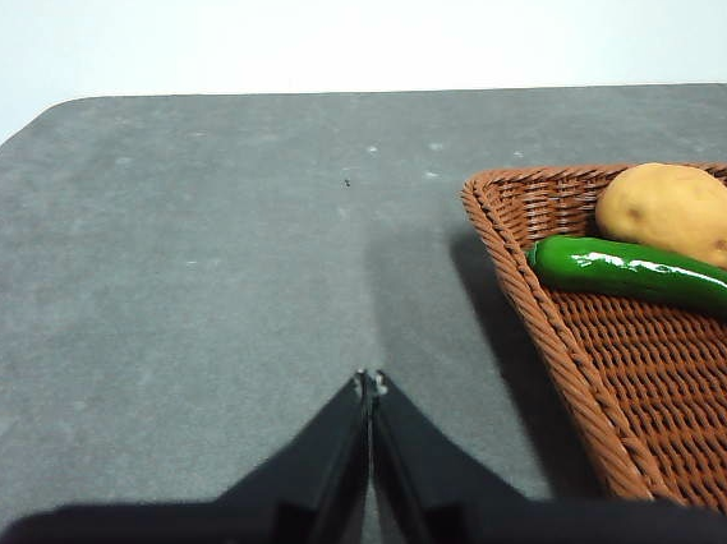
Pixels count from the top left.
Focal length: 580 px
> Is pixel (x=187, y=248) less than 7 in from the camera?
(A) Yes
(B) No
(B) No
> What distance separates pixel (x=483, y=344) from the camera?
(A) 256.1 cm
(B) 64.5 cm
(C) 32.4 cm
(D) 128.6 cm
(C) 32.4 cm
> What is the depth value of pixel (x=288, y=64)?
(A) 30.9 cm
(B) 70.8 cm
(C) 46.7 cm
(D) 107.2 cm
(B) 70.8 cm
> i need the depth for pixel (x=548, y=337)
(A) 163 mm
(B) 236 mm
(B) 236 mm
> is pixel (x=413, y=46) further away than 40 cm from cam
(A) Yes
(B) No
(A) Yes
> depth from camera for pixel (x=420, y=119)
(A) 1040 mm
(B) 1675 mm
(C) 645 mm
(C) 645 mm
